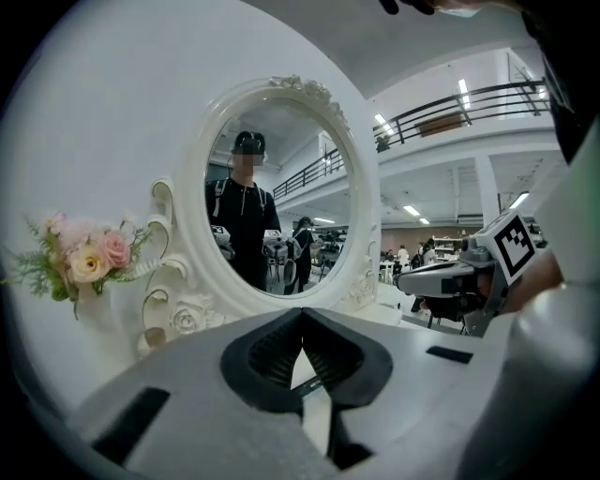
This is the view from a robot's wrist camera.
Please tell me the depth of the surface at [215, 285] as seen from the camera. Approximately 21.4 cm
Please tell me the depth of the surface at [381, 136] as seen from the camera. Approximately 273.6 cm
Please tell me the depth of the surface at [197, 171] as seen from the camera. Approximately 20.1 cm
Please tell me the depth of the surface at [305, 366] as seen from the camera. Approximately 22.4 cm
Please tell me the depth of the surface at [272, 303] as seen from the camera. Approximately 27.5 cm
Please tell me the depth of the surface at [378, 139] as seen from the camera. Approximately 283.4 cm
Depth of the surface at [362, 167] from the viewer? Approximately 45.9 cm
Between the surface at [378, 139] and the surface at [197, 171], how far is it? Approximately 413.6 cm
